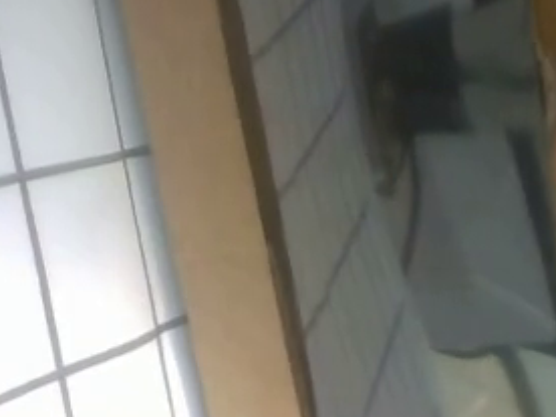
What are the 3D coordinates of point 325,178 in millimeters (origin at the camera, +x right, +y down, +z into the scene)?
(12, -8, 309)

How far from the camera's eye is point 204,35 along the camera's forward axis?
31.6cm

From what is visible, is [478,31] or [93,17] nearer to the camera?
[478,31]

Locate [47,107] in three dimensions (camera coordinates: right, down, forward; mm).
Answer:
(-57, -25, 303)

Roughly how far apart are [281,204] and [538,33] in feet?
0.27

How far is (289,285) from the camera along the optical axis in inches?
12.55

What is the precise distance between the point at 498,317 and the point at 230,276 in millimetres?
75

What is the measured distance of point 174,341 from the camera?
1.102 ft

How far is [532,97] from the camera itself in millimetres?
277

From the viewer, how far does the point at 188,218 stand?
33.0cm

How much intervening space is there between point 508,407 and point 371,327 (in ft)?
0.13

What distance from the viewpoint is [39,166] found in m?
0.30

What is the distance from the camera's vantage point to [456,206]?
0.29m

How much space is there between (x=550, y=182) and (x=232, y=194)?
0.09 metres

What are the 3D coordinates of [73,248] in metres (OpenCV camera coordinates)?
(-0.051, 0.010, 0.305)

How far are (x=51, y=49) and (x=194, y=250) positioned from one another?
0.216ft

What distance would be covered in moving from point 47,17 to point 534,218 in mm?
130

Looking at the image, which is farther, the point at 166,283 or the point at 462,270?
the point at 166,283

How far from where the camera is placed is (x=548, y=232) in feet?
0.92

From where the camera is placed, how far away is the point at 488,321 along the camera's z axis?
29.3cm
